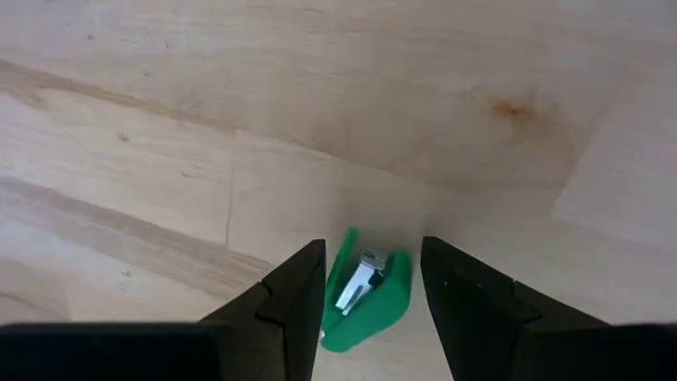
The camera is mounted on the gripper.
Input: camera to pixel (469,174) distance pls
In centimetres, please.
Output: It's roughly 9.3 centimetres from the lens.
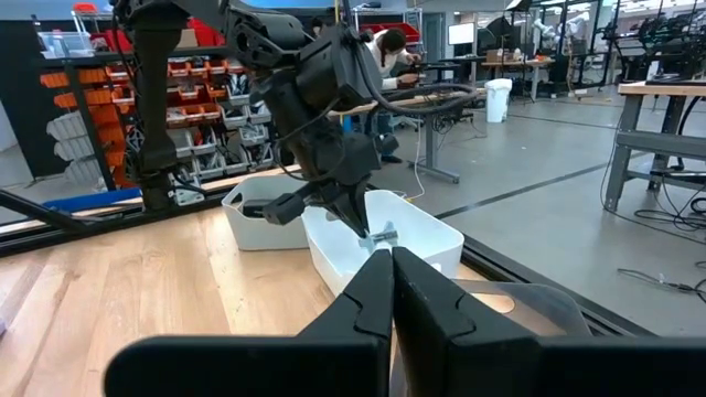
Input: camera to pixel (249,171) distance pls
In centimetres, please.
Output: It's roughly 233.5 centimetres from the lens.
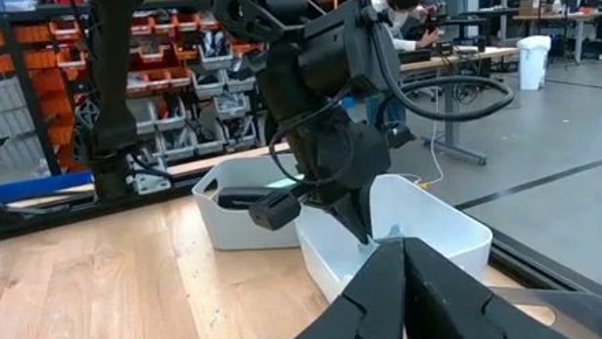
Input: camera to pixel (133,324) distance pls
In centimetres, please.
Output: It's roughly 45.4 centimetres from the lens.
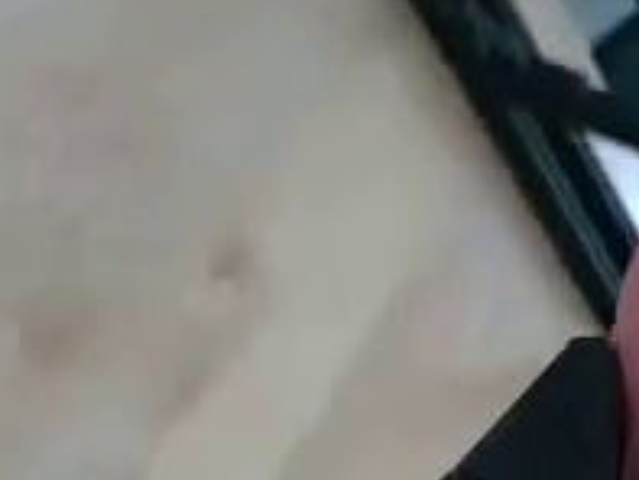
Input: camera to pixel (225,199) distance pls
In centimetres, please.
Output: It's roughly 43.7 centimetres from the lens.
